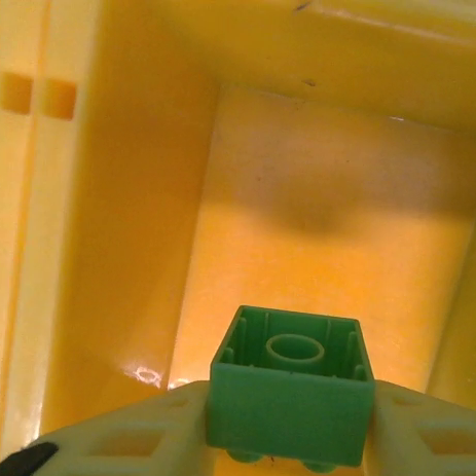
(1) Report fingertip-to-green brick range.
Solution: Estimated at 1.7 centimetres.
